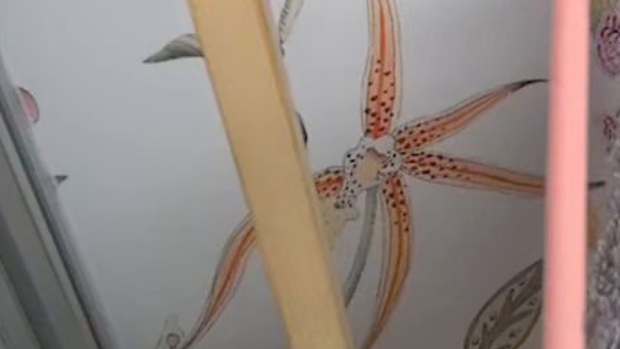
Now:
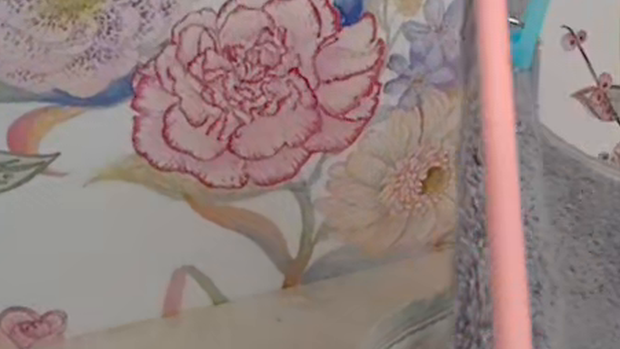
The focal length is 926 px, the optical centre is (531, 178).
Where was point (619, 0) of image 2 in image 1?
out of view
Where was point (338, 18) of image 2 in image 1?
out of view
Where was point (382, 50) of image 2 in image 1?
out of view
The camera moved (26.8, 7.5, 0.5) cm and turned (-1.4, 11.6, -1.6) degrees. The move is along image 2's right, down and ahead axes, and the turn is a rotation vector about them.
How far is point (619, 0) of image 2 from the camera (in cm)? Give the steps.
Match in image 1: out of view, so can't triangulate
Estimated depth ≈ 65.7 cm
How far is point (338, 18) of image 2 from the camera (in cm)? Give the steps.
Match in image 1: out of view, so can't triangulate
Estimated depth ≈ 58.0 cm
